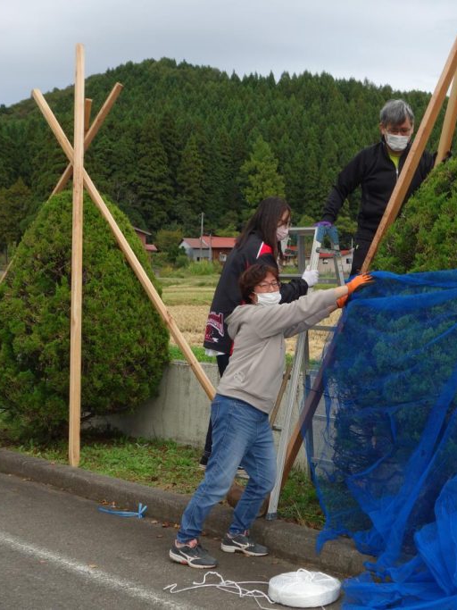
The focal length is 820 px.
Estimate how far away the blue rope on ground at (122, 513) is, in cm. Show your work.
Edge pixels: (98, 510), (147, 510)
Real size ≈ 37.7 cm
Size in pixels = 147 - 98 = 49 px
Distance = focal length · real size / size in pixels = 820 · 37.7 / 49 = 630.9 cm
